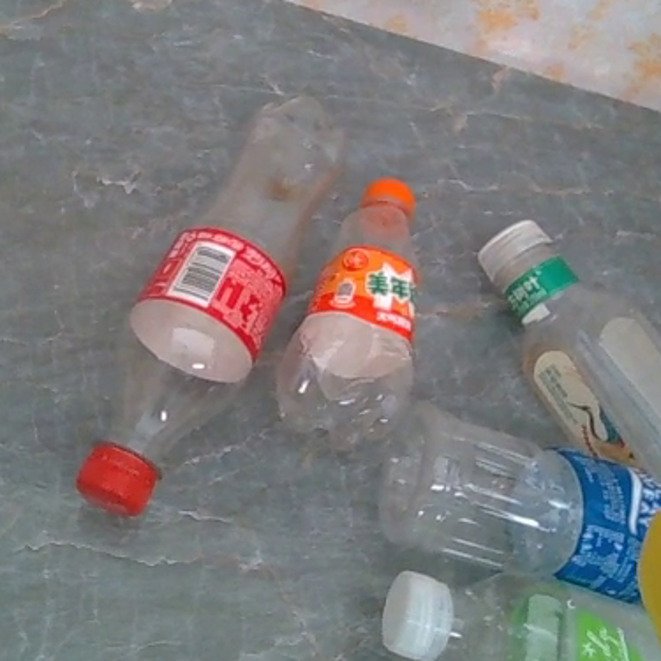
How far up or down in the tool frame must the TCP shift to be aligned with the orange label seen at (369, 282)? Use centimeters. Down 7.3 cm
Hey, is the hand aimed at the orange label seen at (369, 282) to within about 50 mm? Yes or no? No
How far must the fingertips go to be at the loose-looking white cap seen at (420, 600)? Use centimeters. 21.0 cm
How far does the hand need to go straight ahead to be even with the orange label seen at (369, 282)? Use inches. 9.1 in
